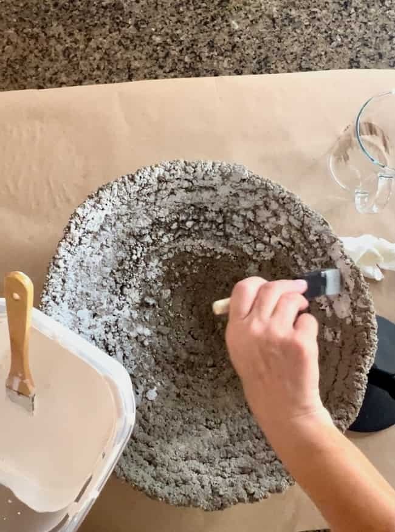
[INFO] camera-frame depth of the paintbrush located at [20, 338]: 868 mm.
